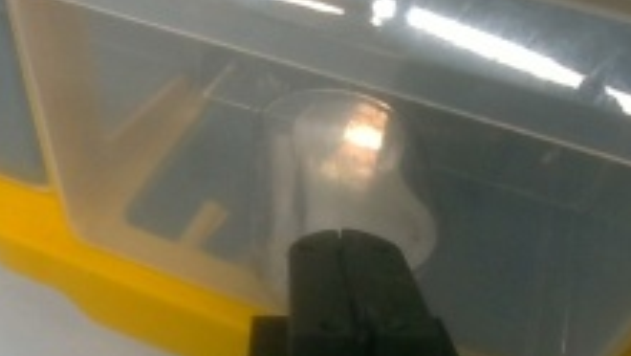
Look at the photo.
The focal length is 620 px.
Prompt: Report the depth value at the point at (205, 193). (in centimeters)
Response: Somewhere near 11.1 cm.

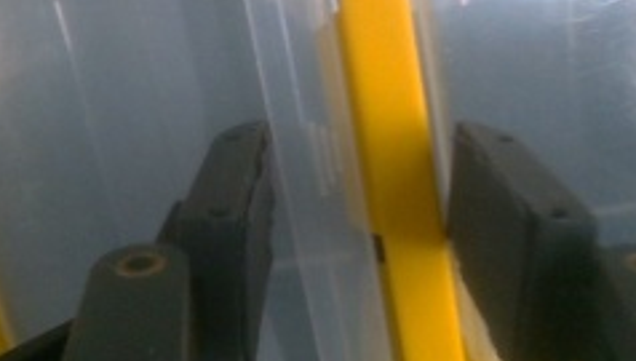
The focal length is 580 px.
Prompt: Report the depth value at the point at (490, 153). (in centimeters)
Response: Somewhere near 8.4 cm.

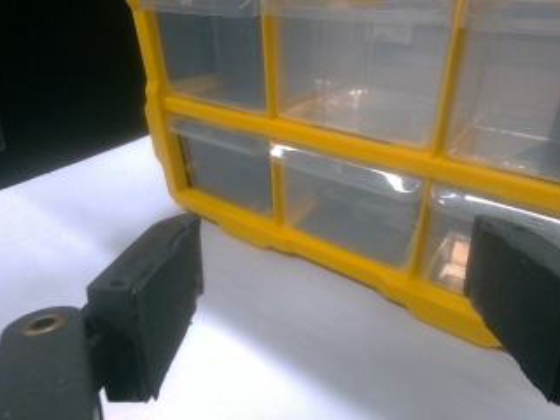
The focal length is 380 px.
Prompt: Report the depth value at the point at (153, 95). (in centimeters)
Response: Somewhere near 34.0 cm.

